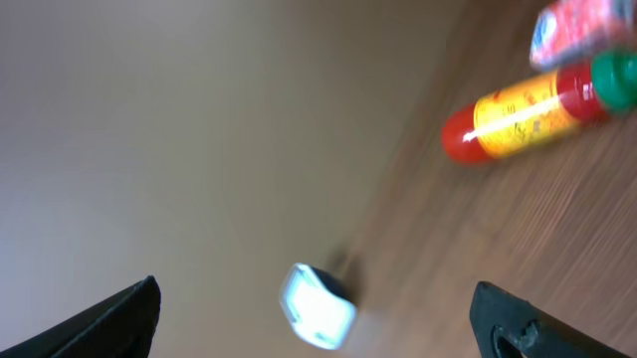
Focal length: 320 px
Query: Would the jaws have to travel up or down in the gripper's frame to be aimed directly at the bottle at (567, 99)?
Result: Up.
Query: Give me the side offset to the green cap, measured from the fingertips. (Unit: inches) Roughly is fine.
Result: Right by 8 inches.
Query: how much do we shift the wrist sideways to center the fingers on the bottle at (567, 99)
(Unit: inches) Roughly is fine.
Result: Right by 7 inches.
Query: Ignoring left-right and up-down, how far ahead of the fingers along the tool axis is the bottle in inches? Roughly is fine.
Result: 7 inches.
